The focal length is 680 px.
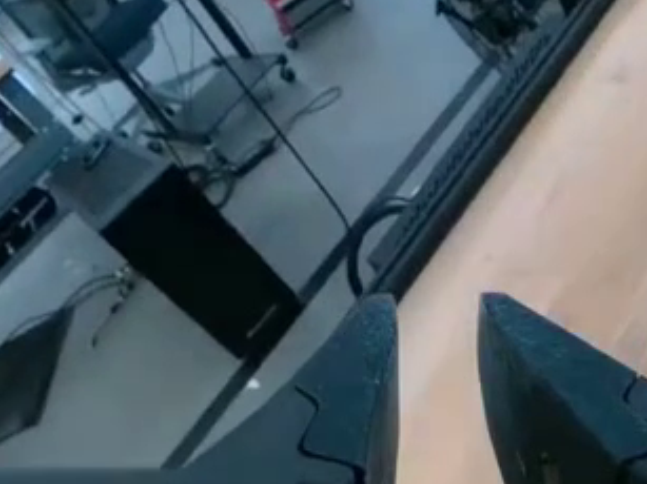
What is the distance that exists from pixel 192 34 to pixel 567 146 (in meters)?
3.40

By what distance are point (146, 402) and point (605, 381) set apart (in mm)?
2223

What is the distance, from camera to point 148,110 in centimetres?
311.1

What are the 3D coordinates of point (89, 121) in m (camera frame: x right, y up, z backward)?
(-1.151, 0.603, -3.414)

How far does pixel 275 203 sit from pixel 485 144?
6.749ft

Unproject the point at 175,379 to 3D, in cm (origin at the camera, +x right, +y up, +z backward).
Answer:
(-44.9, -42.0, -216.1)

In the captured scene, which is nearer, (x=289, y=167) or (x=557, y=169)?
(x=557, y=169)

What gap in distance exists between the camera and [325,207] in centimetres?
237.6

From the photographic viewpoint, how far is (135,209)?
1.72 m

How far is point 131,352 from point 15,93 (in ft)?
4.14

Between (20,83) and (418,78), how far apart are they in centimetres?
165.3

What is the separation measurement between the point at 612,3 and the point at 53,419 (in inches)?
89.75

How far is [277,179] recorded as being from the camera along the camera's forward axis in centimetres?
270.1

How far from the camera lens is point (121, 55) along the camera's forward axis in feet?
10.04

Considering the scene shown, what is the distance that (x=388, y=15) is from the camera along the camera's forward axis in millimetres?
3171

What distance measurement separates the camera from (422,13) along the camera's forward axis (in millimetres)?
2987

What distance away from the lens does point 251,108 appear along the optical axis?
326.4 cm

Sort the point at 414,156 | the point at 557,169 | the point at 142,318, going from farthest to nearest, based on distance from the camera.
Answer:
the point at 142,318, the point at 414,156, the point at 557,169

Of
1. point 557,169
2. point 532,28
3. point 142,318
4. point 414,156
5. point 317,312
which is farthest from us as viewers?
point 142,318

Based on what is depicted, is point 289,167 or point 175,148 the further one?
point 175,148

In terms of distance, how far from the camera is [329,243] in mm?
2224

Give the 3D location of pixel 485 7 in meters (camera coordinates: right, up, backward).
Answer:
(0.453, 0.656, -1.838)

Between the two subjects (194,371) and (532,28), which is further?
(194,371)
